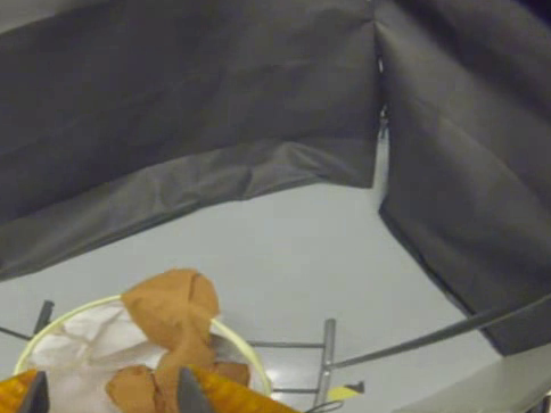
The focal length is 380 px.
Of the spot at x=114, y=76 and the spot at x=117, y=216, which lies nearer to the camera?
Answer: The closer one is the spot at x=114, y=76.
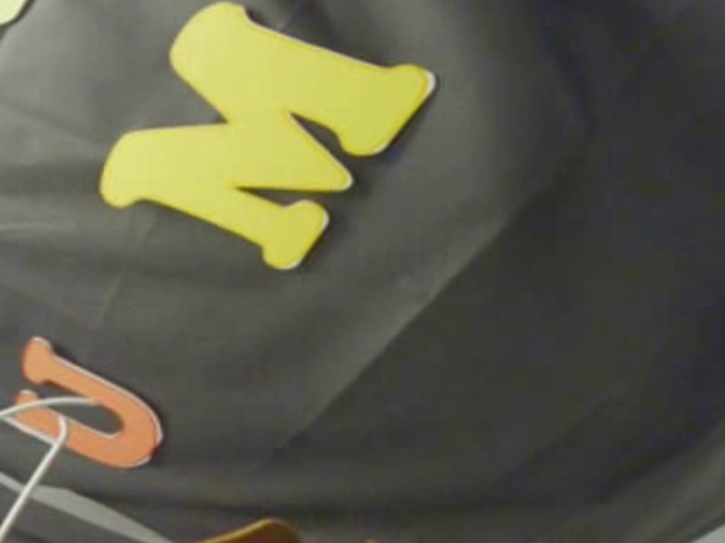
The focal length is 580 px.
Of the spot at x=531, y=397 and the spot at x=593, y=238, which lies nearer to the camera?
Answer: The closer one is the spot at x=593, y=238.
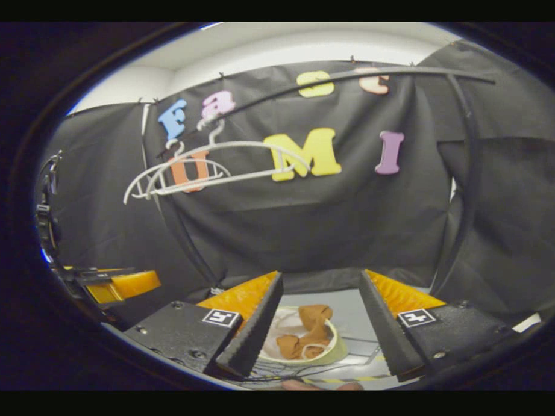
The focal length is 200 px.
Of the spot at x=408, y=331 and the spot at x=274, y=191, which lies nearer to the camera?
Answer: The closer one is the spot at x=408, y=331.
